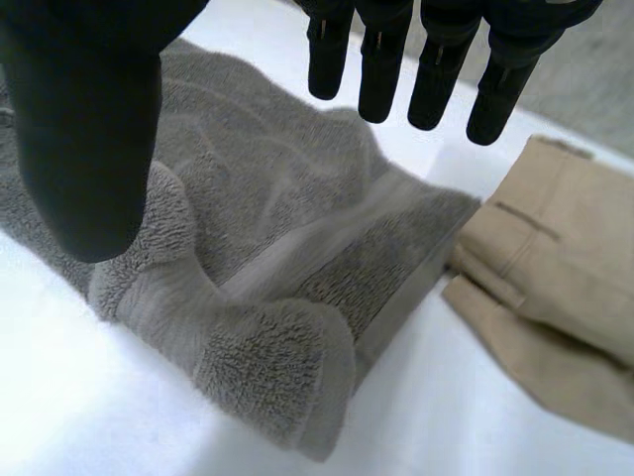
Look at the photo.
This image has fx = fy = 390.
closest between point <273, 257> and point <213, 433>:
point <213, 433>
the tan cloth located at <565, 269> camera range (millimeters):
259
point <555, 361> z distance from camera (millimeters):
254
